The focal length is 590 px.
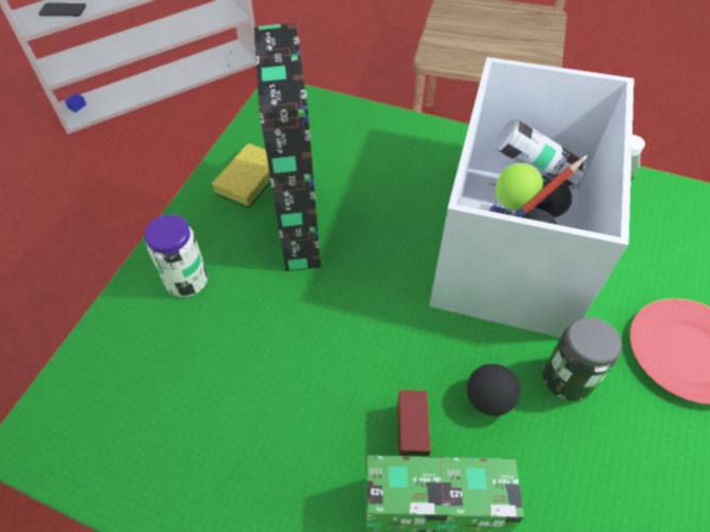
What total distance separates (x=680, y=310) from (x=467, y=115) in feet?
5.426

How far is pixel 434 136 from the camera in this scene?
43.16 inches

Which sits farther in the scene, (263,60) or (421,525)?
(263,60)

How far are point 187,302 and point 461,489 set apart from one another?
478 millimetres

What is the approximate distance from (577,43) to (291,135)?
92.83 inches

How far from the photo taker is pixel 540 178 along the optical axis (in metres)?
0.795

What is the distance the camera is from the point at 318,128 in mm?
1112

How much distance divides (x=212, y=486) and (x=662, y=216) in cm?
80.0

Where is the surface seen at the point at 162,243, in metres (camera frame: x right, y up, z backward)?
(-0.263, 0.031, -0.797)

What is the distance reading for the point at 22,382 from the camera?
171.0cm

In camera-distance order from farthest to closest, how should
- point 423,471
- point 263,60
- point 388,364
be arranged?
point 388,364 > point 263,60 > point 423,471

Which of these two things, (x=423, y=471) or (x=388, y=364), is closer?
(x=423, y=471)

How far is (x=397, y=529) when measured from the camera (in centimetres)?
68.9

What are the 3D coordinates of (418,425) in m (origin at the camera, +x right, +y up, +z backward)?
(0.077, -0.194, -0.723)

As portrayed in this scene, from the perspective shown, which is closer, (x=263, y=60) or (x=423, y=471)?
(x=423, y=471)

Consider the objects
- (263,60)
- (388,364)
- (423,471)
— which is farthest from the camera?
(388,364)

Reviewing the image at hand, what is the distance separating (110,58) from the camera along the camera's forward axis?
2256 mm

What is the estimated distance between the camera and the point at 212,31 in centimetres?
235.9

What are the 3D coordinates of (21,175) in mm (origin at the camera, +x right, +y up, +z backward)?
(-1274, 345, -2204)

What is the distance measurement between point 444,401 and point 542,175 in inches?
14.75

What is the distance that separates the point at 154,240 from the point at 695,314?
2.505ft

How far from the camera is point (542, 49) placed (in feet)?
6.137

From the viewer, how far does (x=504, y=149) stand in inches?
35.00
